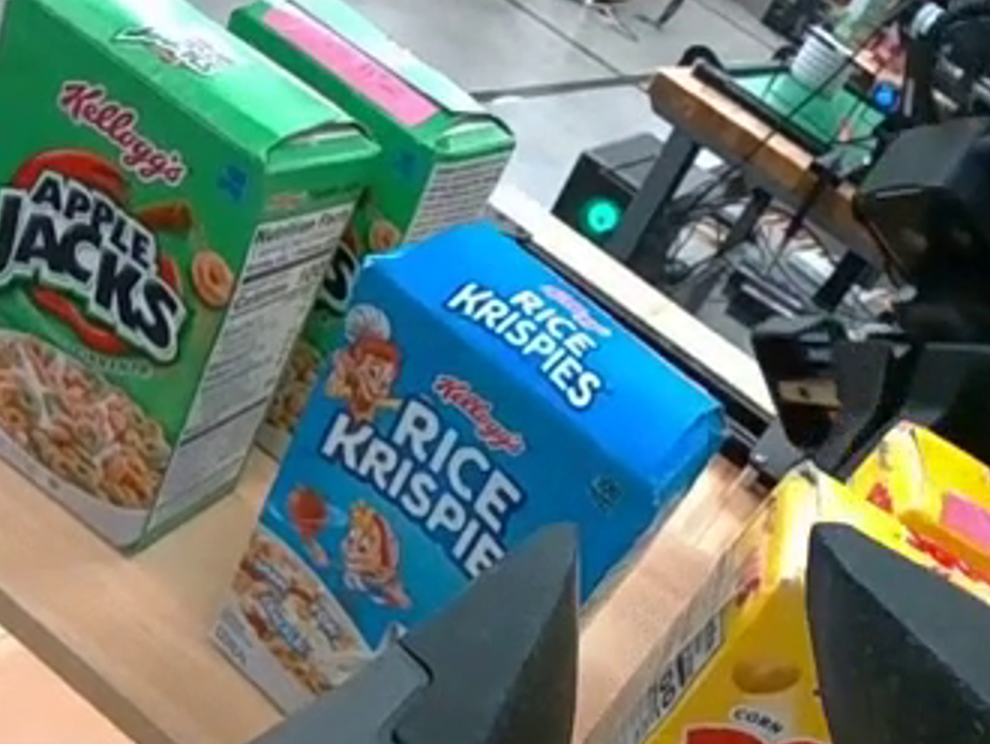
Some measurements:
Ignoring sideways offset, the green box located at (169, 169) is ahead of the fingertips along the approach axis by 0.12 m.
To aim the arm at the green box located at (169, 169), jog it 0.11 m left and 0.03 m up.
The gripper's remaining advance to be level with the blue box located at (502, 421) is 0.08 m.
